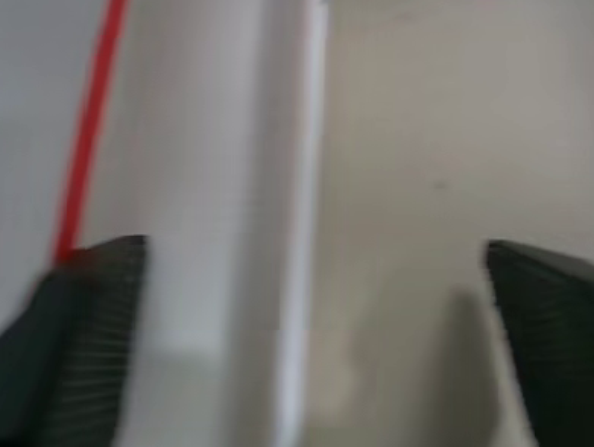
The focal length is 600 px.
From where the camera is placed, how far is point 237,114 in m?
0.12

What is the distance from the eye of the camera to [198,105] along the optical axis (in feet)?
0.38

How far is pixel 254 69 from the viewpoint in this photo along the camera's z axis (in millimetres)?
118

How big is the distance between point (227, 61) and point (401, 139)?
38 mm

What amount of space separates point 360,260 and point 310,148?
23 millimetres

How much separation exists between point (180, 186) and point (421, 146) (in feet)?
0.15

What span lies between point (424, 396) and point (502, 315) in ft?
0.06

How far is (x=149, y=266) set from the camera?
105 mm

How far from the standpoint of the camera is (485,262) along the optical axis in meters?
0.10

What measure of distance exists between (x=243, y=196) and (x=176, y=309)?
0.02m

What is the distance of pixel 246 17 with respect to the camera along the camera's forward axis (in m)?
0.12

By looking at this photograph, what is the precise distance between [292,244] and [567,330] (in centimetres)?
4.7

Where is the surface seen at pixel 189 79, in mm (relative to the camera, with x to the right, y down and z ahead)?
(-21, -28, 117)

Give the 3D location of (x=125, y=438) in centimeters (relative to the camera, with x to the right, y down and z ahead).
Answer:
(-2.7, 3.4, 9.4)

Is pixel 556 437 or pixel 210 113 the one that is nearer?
pixel 556 437

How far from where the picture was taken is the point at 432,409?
0.10 m

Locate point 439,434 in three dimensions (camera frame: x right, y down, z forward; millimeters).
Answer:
(23, 34, 99)

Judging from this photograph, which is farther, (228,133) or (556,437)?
(228,133)

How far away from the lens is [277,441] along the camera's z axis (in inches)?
3.77

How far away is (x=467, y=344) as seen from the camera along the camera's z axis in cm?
10.4
